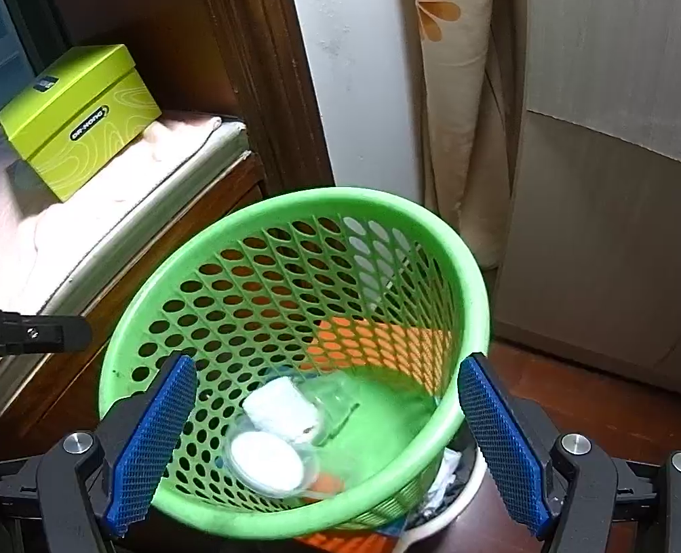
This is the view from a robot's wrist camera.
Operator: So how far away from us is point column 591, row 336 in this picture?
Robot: 64.2 cm
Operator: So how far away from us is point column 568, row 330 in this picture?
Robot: 66.6 cm
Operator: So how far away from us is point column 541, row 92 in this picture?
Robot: 39.6 cm
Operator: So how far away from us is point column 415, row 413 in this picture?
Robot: 43.7 cm
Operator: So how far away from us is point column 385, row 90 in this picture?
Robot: 57.1 cm
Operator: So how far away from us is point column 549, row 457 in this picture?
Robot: 7.1 cm
